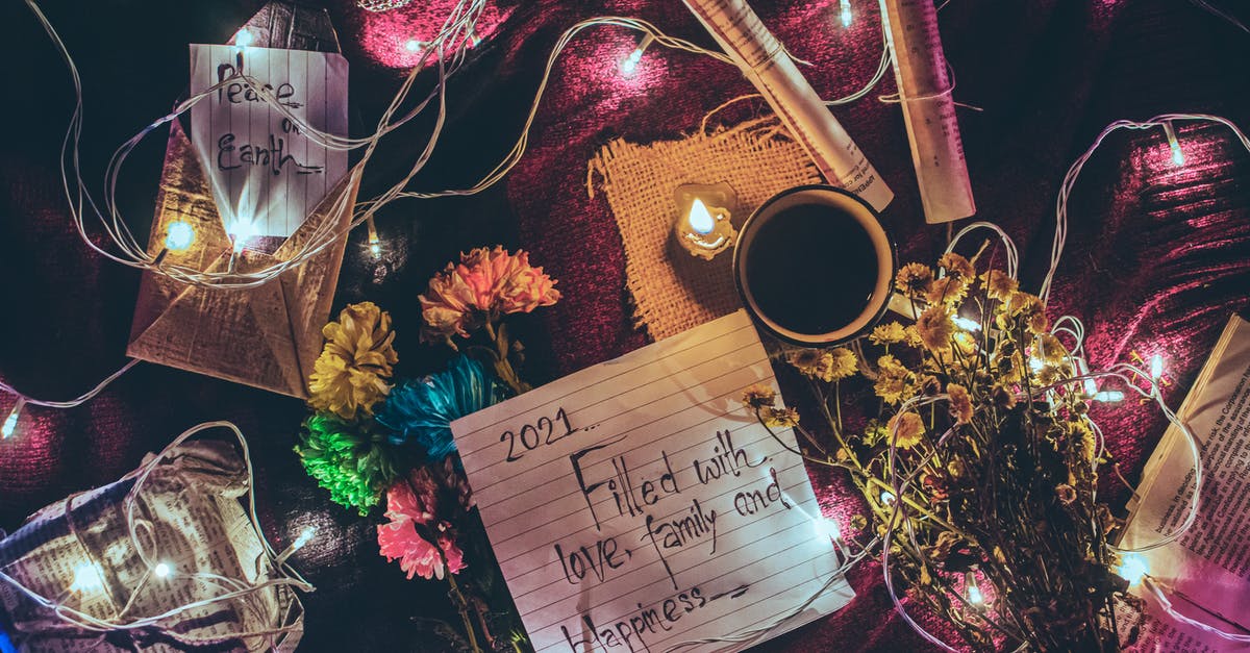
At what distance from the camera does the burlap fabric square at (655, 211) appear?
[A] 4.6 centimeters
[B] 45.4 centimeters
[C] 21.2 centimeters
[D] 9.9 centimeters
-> B
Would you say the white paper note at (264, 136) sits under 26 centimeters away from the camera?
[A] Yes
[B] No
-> B
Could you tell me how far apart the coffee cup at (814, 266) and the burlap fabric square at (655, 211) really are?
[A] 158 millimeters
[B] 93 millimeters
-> B
